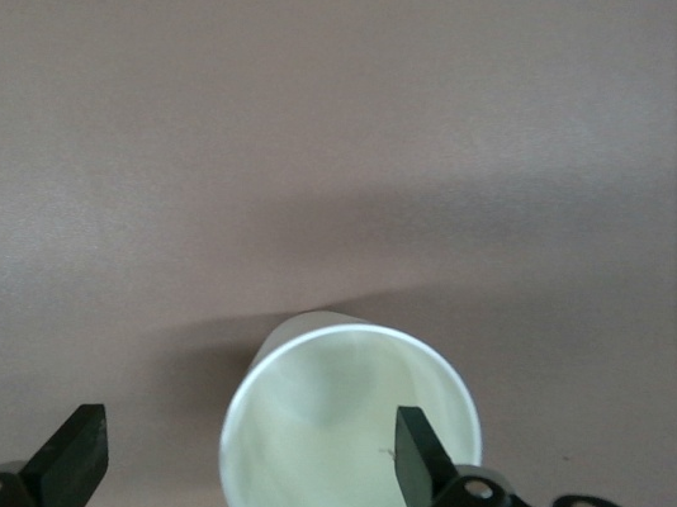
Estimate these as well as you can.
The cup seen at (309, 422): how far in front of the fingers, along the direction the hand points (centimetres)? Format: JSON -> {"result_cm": 5.7}
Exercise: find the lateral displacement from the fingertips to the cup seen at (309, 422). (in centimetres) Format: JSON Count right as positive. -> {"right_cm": 2.3}
